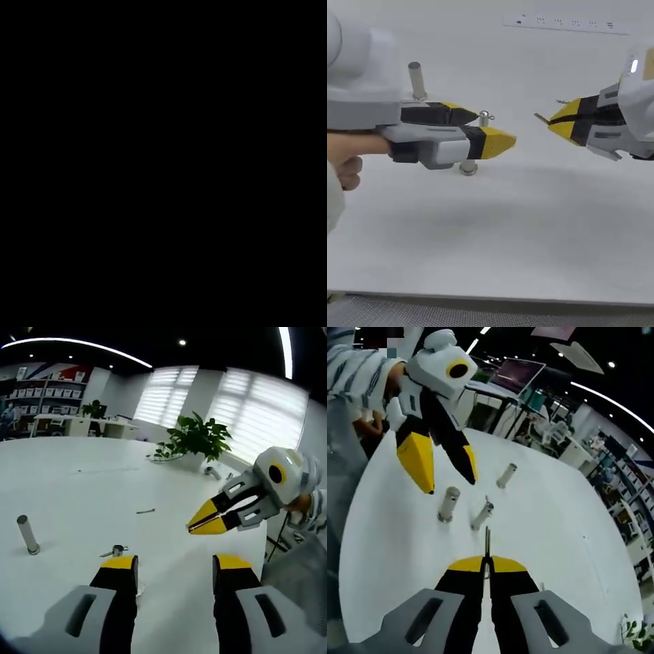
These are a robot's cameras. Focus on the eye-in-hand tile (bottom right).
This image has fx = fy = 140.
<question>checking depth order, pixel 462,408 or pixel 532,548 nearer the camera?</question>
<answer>Pixel 532,548</answer>
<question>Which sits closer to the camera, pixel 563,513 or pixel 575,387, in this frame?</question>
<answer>Pixel 563,513</answer>
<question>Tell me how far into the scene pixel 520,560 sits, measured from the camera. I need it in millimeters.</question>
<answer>About 233 mm</answer>
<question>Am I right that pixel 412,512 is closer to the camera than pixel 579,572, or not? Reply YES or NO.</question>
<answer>YES</answer>
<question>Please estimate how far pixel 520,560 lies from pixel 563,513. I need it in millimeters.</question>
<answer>About 256 mm</answer>
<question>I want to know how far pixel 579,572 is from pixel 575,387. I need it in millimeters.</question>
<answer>About 6041 mm</answer>
